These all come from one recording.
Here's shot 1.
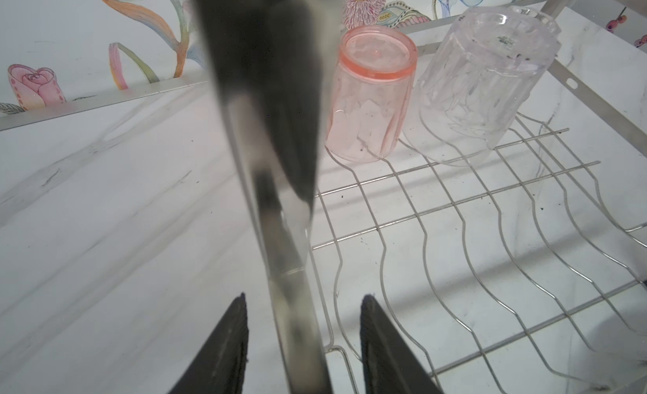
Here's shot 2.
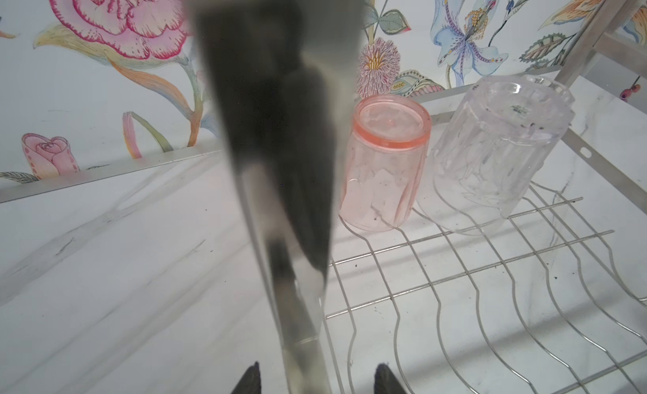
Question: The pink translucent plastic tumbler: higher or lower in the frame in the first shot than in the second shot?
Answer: higher

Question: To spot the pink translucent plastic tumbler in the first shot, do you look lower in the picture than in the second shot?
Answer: no

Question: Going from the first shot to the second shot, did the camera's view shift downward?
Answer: no

